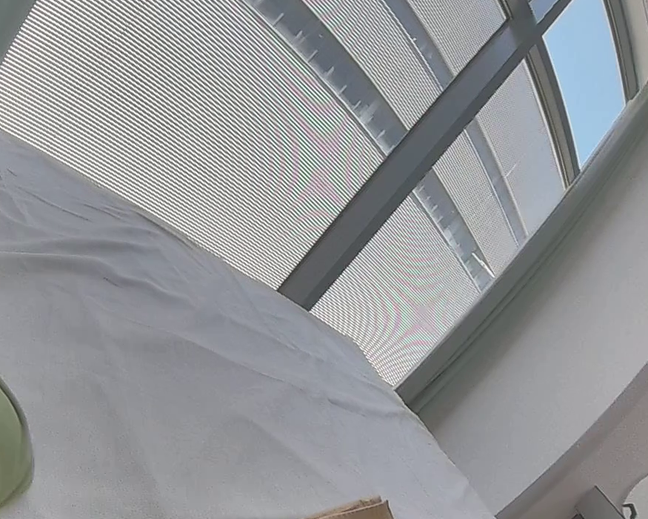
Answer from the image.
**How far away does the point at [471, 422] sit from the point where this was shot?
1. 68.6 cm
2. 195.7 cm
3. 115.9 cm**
2

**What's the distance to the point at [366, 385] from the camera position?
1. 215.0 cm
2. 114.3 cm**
2

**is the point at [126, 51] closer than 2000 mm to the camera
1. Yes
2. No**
1

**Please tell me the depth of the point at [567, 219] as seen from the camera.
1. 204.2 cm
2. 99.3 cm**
1

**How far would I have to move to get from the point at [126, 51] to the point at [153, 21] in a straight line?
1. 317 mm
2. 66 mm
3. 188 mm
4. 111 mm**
4

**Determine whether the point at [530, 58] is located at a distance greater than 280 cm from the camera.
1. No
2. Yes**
1

